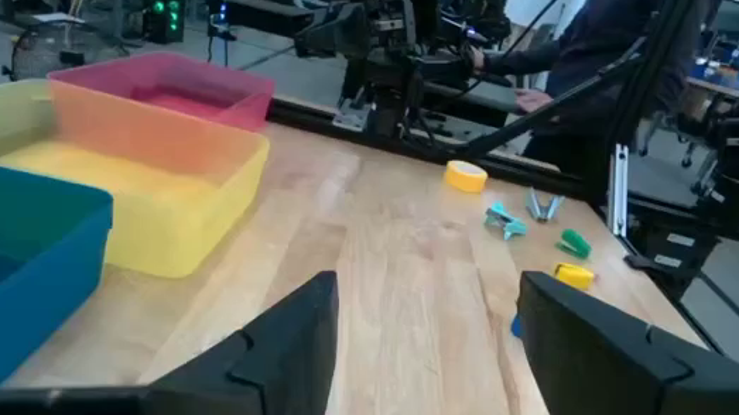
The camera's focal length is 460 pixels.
How far away from the viewer does the surface at column 272, row 201 sit? -> 49.7 centimeters
How far away from the viewer does the surface at column 297, row 267 sit? -> 40.0 centimeters
How far away from the viewer does the surface at column 78, row 284 sit? -> 29.5 centimeters
How far away from the viewer does the surface at column 280, row 2 sit? -> 100.5 centimeters
